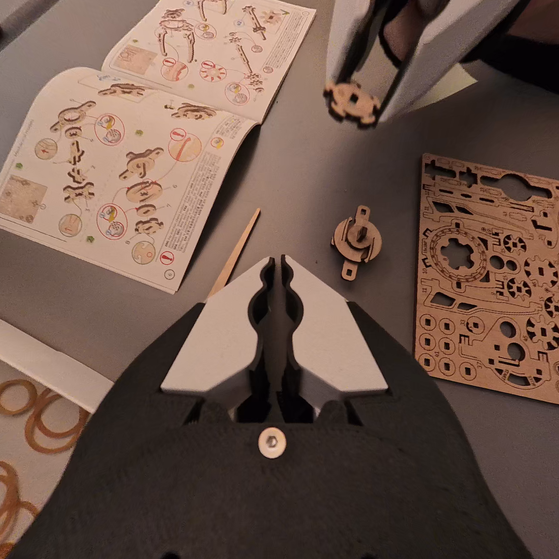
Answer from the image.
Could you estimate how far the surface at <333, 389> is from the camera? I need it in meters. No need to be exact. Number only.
0.06

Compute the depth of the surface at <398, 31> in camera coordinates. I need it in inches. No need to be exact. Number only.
6

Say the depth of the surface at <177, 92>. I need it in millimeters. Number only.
190

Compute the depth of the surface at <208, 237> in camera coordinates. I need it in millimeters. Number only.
159

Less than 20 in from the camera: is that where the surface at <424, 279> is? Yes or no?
Yes.

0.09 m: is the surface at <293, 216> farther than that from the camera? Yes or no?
Yes.

